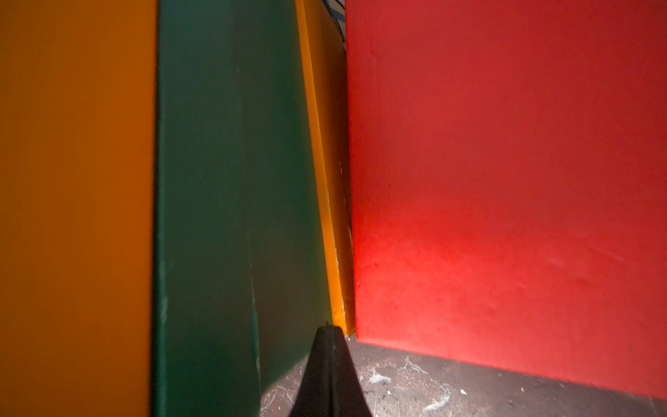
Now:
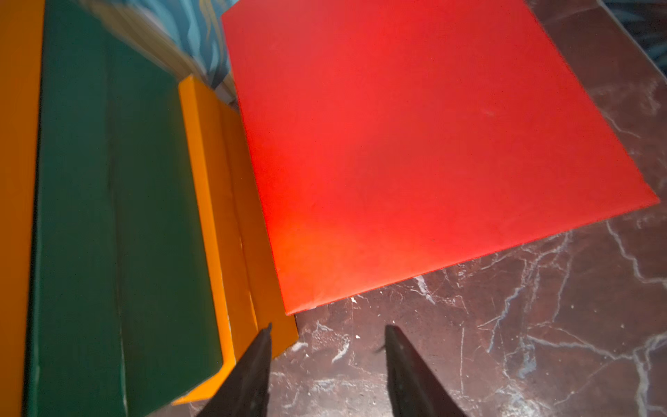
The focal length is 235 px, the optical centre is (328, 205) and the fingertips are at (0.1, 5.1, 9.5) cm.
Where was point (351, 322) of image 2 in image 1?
[455, 371]
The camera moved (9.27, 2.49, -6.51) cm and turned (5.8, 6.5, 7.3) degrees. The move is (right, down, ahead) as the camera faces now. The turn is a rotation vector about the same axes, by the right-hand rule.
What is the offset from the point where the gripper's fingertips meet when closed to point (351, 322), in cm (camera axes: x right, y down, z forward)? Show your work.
Same point in image 1: (455, 371)
Lens distortion: small
Corrected for the turn = (455, 371) rotated by (-5.8, -6.5, -7.3) degrees = (452, 381)
Shift in x = 452 - 351 = 101 px
Pixels from centre = 452 - 328 = 124 px
Depth = (focal length × move right - pixels from centre × move ahead) / shift = (235 × 9.27 - 124 × (-6.51)) / 101 = (2178.45 - (-807.24)) / 101 = 2985.69 / 101 = 29.6 cm
Right of the camera ≈ 2.9 cm
Down from the camera ≈ 13.8 cm
From the fingertips = (right, down, depth) - fingertips = (2.9, 13.8, 29.6) - (0.1, 5.1, 9.5) = (2.8, 8.7, 20.1) cm
If I closed now, would that point be between the fingertips? no
